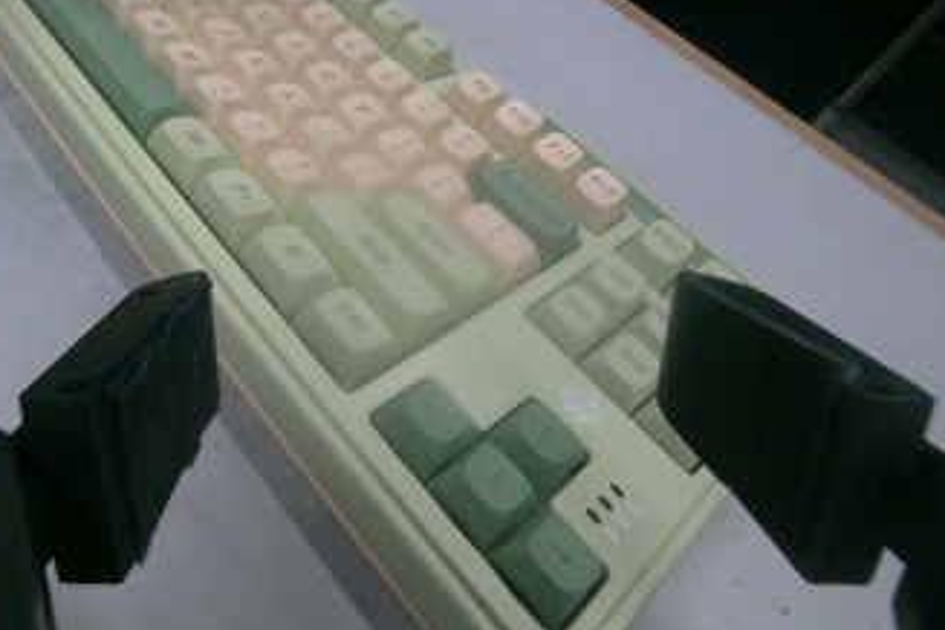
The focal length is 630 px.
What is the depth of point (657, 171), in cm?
30.3
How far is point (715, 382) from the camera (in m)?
0.09
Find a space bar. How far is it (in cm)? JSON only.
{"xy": [128, 82], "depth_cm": 18.1}
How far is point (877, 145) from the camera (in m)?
1.36
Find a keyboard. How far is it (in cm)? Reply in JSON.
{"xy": [437, 255], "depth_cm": 16.9}
